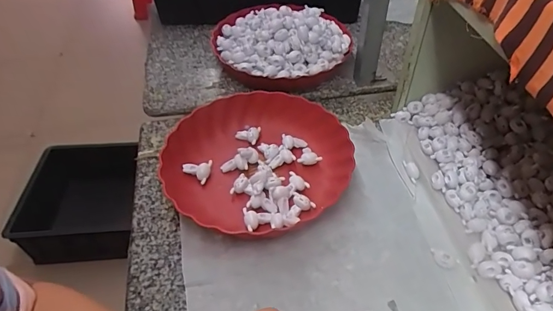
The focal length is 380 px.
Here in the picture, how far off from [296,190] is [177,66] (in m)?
0.379

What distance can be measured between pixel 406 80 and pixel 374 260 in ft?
0.865

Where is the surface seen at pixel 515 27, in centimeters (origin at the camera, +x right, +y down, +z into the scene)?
(19.7, -10.6, 29.6)

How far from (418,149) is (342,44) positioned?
244 millimetres

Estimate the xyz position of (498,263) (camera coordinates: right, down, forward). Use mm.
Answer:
(245, 120, 403)

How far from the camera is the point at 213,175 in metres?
0.538

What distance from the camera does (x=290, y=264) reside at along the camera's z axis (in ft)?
1.456

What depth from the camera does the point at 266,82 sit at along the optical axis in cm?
62.4

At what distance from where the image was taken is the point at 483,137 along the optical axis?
19.82 inches

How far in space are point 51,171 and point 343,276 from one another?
1387 mm

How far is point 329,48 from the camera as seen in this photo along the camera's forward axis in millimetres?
660

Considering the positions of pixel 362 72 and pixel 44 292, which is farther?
pixel 362 72

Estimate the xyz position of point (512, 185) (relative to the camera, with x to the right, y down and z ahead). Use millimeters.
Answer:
(300, 38, 459)

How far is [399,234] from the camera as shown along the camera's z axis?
472 millimetres

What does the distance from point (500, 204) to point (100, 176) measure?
1404 mm

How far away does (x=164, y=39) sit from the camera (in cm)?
78.8

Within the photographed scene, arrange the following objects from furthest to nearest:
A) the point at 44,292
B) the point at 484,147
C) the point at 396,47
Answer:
1. the point at 396,47
2. the point at 484,147
3. the point at 44,292

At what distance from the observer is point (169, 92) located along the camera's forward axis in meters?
0.667

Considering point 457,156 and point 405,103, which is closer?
point 457,156

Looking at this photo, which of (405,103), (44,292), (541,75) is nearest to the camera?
(541,75)

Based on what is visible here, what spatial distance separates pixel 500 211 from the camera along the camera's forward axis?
1.418 ft

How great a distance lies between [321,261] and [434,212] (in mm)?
166
